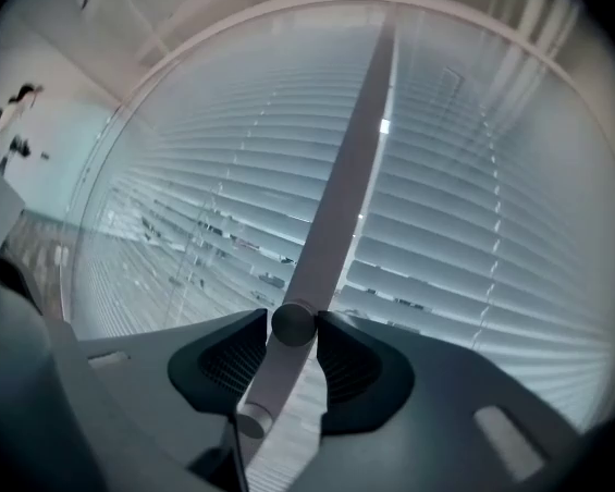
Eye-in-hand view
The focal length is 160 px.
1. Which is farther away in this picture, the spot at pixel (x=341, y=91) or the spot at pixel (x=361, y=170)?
the spot at pixel (x=341, y=91)
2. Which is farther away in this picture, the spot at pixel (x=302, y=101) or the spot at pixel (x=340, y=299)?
the spot at pixel (x=302, y=101)
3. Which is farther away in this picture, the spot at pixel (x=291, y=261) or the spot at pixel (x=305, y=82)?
the spot at pixel (x=305, y=82)
